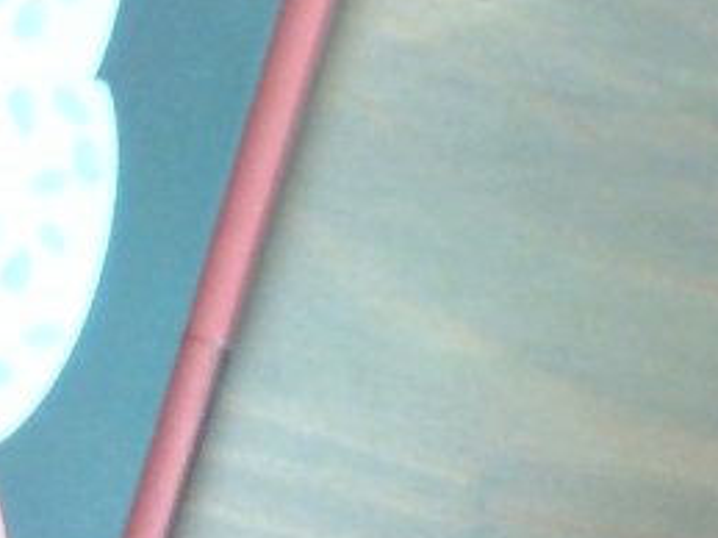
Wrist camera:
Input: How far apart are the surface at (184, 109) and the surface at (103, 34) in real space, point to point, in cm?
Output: 0.9 cm
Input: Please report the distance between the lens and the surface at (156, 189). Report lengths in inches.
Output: 5.4 in
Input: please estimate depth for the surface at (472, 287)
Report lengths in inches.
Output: 5.7 in
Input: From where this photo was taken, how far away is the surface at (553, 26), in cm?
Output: 14.8 cm
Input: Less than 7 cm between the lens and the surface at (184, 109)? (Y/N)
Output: N
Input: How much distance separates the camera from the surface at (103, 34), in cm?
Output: 13.9 cm
